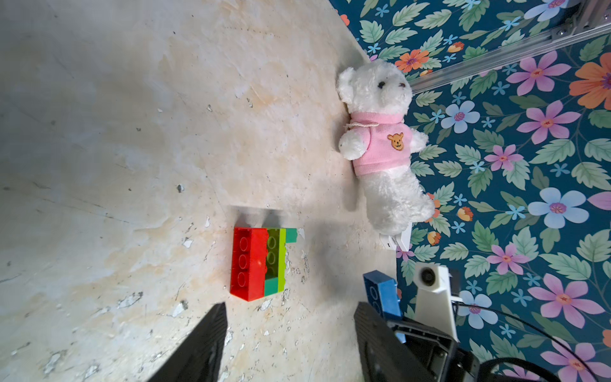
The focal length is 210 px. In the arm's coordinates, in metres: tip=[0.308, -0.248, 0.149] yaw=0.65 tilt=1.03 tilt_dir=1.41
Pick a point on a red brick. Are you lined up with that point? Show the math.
Red brick: at (247, 261)
Going straight down, the gripper lands at: (172, 273)
Offset right in the picture ≈ 0.057 m
Offset up in the picture ≈ 0.006 m
Picture right, in the arm's axes = (cos(yaw), sin(yaw)) = (cos(0.65), sin(0.65)) = (0.796, 0.605)
Picture up, in the arm's axes = (-sin(yaw), cos(yaw)) = (-0.605, 0.796)
Move = offset right × picture right + offset up × picture up = 0.057 × (0.796, 0.605) + 0.006 × (-0.605, 0.796) = (0.042, 0.039) m
Goal = tip + move = (0.308, -0.248) + (0.042, 0.039) = (0.350, -0.209) m
Length of the move = √(0.042² + 0.039²) = 0.057 m
Lined up (within 0.02 m)? 0.057 ≥ 0.02, so no
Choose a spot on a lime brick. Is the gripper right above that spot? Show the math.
Lime brick: at (281, 258)
Going straight down, the gripper lands at: (172, 273)
Offset right in the picture ≈ 0.099 m
Offset up in the picture ≈ 0.005 m
Picture right, in the arm's axes = (cos(yaw), sin(yaw)) = (cos(0.65), sin(0.65)) = (0.796, 0.605)
Picture up, in the arm's axes = (-sin(yaw), cos(yaw)) = (-0.605, 0.796)
Move = offset right × picture right + offset up × picture up = 0.099 × (0.796, 0.605) + 0.005 × (-0.605, 0.796) = (0.076, 0.064) m
Goal = tip + move = (0.308, -0.248) + (0.076, 0.064) = (0.384, -0.184) m
Length of the move = √(0.076² + 0.064²) = 0.099 m
Lined up (within 0.02 m)? 0.099 ≥ 0.02, so no
